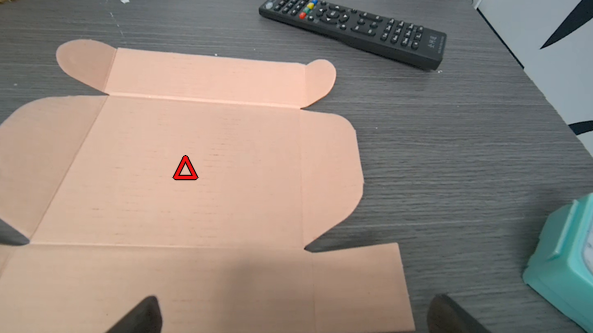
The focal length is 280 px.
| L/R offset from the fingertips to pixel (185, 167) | Left: 6.6 cm. |
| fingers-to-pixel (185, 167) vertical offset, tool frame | Up: 0.4 cm. |
